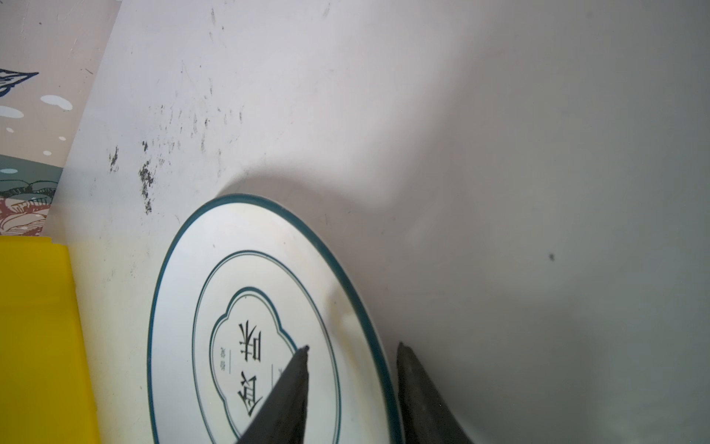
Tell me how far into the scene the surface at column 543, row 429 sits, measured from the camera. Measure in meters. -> Estimated at 0.074 m.
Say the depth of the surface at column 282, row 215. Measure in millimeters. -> I'd estimate 121 mm.
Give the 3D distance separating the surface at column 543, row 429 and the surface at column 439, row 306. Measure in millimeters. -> It's about 42 mm.
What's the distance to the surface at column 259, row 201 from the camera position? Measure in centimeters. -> Maybe 13.3 cm.
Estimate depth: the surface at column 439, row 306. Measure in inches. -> The camera is 3.6 in from the surface at column 439, row 306.
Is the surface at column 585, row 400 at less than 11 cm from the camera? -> Yes.
